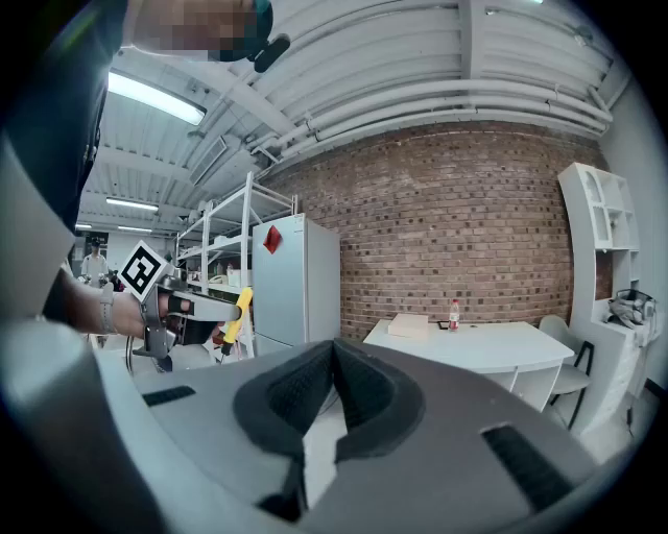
1. Compute the norm of the vector from point (273, 153) to point (203, 251). Report lengths in feet. Round it. Say it as you would aloud.
five feet
2. Work out whether point (278, 155) or point (422, 312) is the more distant one.
point (278, 155)
3. Does point (232, 223) or point (380, 192) sit farther from the camera?
point (232, 223)
